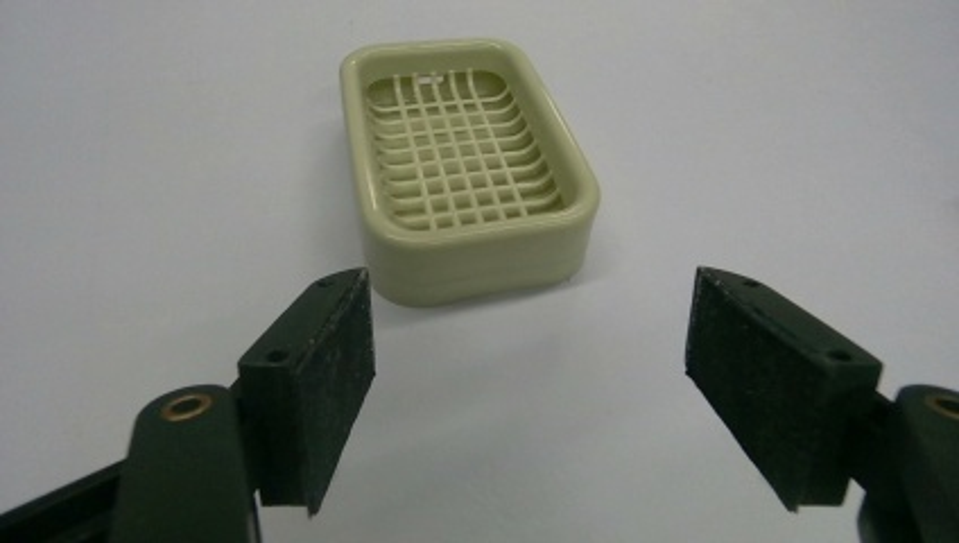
| width across the soap dish seen at (467, 164) | 82mm. |
